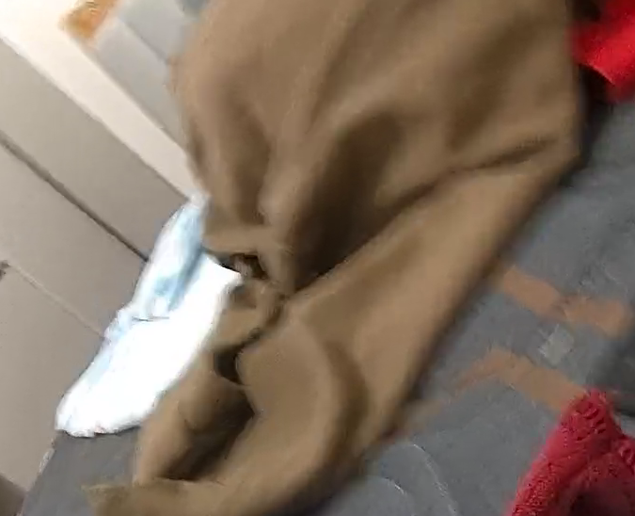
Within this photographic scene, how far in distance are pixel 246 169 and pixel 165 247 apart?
53.9 cm

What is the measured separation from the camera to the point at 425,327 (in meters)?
0.362

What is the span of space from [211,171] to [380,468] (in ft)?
1.245

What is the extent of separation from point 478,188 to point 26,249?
1676 millimetres

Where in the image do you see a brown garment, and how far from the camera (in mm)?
(373,142), 439 mm

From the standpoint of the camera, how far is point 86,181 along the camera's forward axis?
199.4cm

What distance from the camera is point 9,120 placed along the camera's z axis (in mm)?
1903

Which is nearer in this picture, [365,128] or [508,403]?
[508,403]

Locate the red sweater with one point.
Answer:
(579, 509)

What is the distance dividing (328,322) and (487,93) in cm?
16.1

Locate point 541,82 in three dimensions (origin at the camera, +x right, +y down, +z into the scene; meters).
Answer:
(0.124, -0.106, 0.389)

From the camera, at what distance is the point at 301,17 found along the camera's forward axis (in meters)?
0.463

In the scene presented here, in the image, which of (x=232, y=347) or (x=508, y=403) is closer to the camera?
(x=508, y=403)

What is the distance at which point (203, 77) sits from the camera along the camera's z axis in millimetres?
557

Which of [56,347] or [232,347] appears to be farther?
[56,347]

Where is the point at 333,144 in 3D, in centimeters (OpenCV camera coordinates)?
(0.8, -7.2, 44.5)

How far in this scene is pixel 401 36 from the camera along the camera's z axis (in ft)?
1.364

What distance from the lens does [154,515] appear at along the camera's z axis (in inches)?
13.38

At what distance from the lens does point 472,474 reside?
27.3 centimetres
